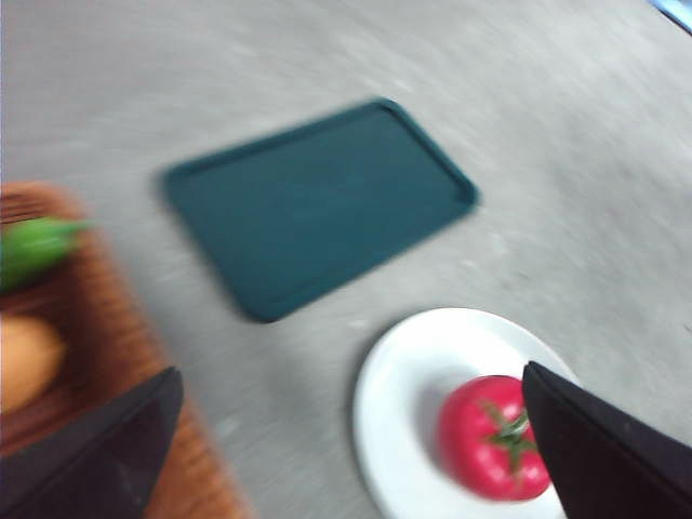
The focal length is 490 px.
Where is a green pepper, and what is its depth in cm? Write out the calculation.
Position in the image: (35, 243)
Endpoints: (21, 221), (51, 266)
Size in pixels = √((51 − 21)² + (266 − 221)²) = 54 px
Actual size ≈ 3.0 cm
Depth = focal length × actual size ÷ size in pixels = 490 × 3.0 ÷ 54 = 27.2 cm
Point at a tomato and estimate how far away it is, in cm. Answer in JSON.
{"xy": [487, 443], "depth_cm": 30.7}
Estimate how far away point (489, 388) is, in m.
0.324
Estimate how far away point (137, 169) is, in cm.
41.5
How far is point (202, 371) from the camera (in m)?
0.341
